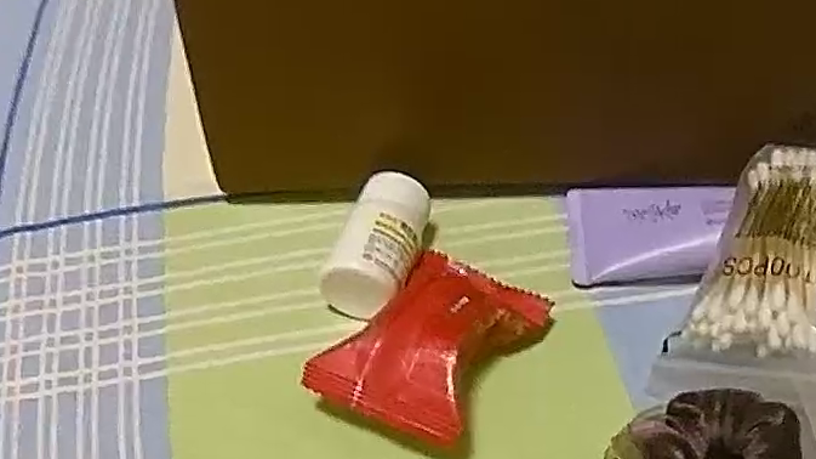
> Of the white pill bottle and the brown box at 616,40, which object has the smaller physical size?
white pill bottle
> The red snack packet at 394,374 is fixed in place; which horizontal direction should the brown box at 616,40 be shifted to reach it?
left
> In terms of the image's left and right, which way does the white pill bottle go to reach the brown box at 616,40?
right
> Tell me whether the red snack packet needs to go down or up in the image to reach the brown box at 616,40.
up
